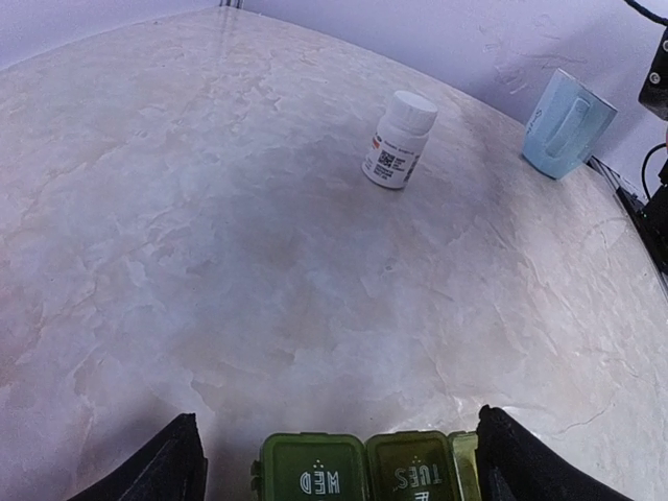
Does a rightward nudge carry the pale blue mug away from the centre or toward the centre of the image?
away from the centre

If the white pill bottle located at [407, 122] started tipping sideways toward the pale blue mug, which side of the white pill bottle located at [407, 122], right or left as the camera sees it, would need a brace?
right

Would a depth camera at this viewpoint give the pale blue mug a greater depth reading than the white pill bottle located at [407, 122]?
yes

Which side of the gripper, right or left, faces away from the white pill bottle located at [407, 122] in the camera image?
left

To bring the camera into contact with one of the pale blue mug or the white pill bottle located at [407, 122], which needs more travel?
the pale blue mug

